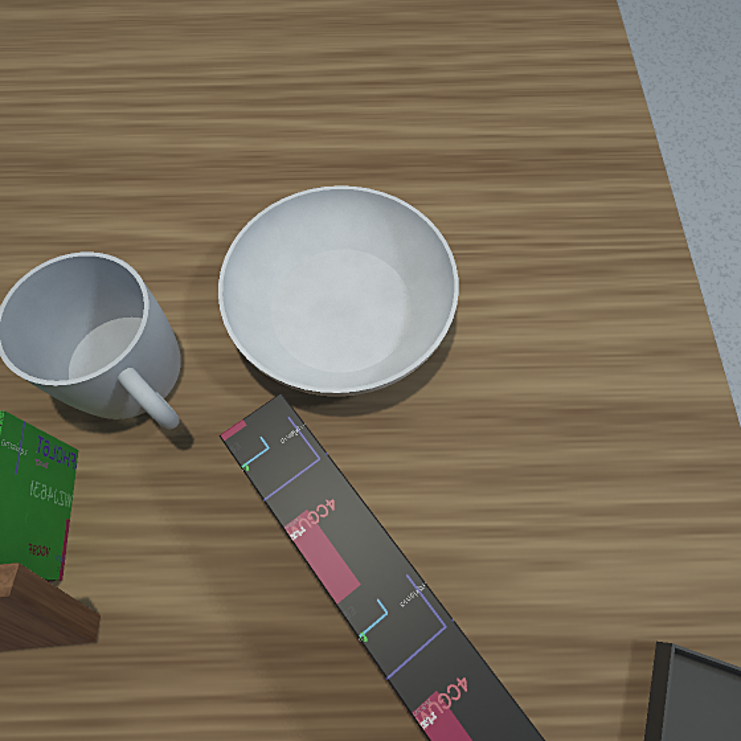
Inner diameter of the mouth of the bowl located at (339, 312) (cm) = 14.2 cm
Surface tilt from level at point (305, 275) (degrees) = 0°
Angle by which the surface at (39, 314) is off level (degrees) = 88°
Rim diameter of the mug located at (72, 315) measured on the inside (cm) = 7.5 cm
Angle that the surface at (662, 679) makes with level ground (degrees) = 88°
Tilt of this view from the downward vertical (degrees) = 23°
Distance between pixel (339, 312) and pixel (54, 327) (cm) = 17.5 cm
